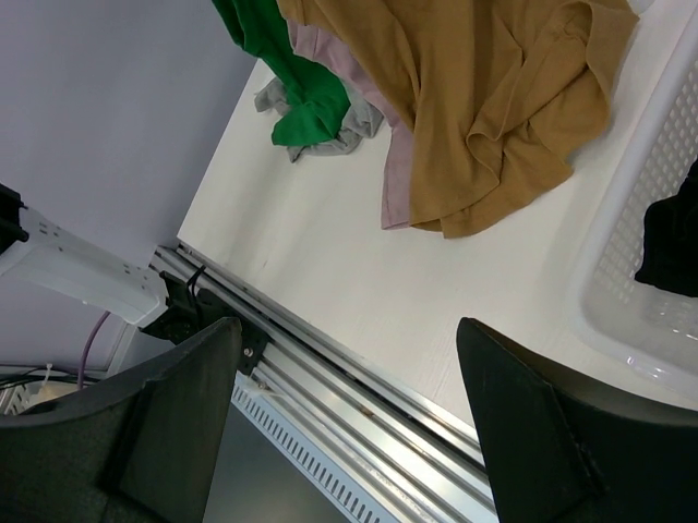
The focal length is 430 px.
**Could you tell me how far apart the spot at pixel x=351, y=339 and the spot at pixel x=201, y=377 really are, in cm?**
Close to 45.2 centimetres.

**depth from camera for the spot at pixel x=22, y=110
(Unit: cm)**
The camera is 65.7 centimetres from the spot at pixel x=22, y=110.

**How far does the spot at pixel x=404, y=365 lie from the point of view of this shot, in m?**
Estimated at 0.502 metres.

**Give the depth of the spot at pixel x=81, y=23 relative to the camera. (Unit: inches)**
Around 26.4 inches.

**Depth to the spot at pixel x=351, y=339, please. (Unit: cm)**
55.4 centimetres.

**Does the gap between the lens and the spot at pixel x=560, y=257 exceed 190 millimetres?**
Yes

